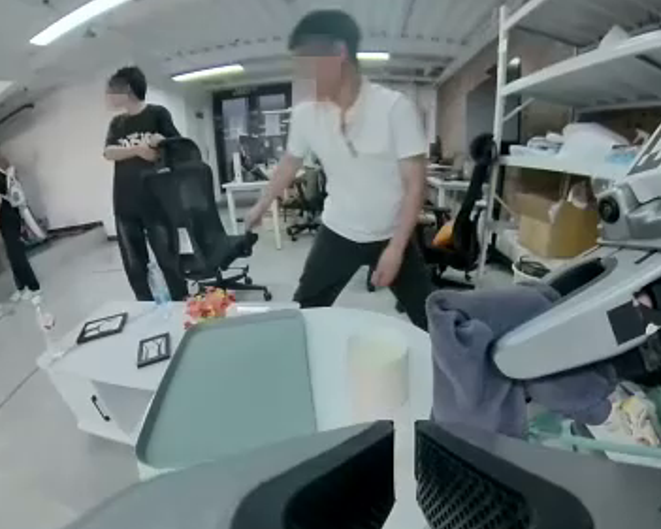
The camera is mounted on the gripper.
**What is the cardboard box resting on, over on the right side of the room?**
The cardboard box is on a white shelving unit.

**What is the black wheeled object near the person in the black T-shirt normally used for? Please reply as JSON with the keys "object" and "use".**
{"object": "office chair", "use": "sitting on, usually at a desk"}

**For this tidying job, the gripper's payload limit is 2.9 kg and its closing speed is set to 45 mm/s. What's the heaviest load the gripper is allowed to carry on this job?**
The gripper may carry at most 2.9 kg.

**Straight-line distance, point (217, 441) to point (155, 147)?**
about 166 cm

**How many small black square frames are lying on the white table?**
Two frames

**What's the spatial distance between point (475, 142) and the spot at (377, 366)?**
about 162 cm

